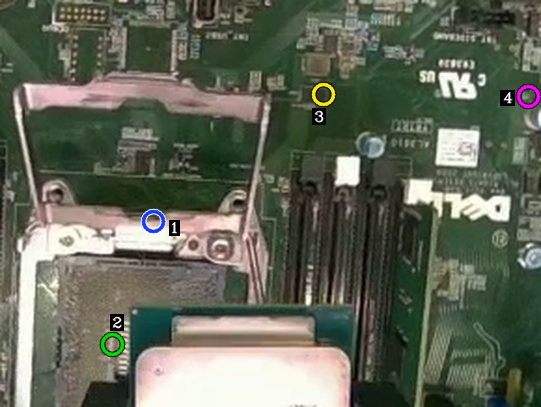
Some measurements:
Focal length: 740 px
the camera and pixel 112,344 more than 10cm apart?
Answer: yes
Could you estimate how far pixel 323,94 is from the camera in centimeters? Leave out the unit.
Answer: 22.8
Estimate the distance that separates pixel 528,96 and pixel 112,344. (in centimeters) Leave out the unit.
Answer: 15.1
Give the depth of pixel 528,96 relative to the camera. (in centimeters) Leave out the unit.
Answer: 23.5
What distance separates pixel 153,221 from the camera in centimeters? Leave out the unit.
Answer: 21.8
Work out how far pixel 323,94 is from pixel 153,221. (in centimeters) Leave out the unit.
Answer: 6.5
